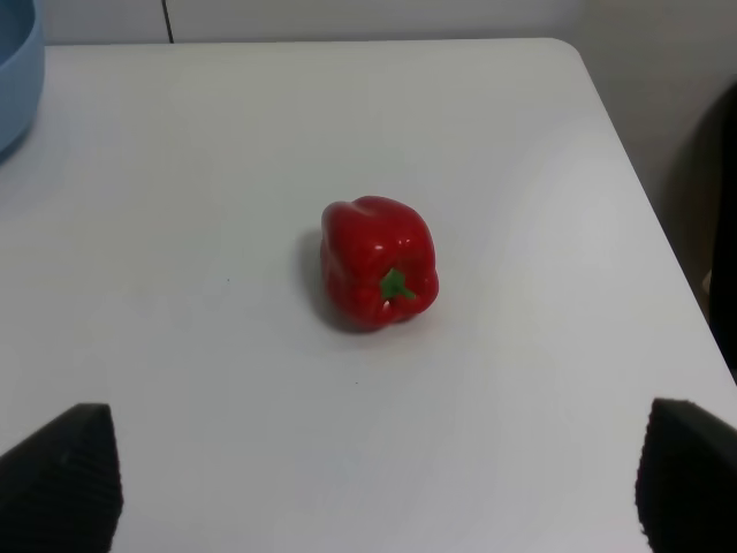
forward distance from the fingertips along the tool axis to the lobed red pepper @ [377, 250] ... 11.5in.
